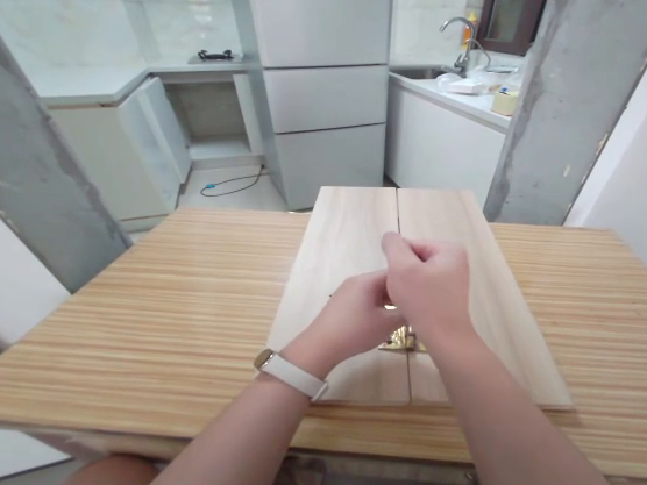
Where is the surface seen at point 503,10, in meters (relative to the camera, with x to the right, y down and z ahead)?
(0.929, -1.602, 1.591)

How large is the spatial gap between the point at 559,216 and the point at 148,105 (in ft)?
6.175

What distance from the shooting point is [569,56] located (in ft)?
1.881

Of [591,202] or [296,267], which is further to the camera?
[591,202]

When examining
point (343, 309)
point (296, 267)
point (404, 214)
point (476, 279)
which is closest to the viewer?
point (343, 309)

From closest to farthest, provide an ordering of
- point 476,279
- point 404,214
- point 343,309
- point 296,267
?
1. point 343,309
2. point 476,279
3. point 296,267
4. point 404,214

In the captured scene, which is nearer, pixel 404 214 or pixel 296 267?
pixel 296 267

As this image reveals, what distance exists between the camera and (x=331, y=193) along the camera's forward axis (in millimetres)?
776

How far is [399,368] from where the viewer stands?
42.3 cm

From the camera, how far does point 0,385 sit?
493mm

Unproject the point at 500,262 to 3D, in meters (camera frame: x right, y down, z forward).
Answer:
(0.279, 0.043, 0.548)

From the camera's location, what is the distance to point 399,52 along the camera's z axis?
2173 mm

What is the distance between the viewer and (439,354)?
28.1cm

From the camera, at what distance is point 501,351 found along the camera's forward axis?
1.404 feet

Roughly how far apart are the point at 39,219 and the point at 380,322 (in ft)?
1.707

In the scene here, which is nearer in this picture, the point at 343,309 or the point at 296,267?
the point at 343,309

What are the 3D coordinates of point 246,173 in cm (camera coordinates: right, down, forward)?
(-49.6, -60.6, 242.1)

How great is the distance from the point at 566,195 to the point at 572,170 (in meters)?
0.080

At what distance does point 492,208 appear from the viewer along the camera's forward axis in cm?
97.3

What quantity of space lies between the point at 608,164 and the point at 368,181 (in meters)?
1.280

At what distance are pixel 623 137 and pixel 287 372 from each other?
0.733 m

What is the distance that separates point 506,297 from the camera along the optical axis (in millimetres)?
488

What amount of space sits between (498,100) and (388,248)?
3.302 ft
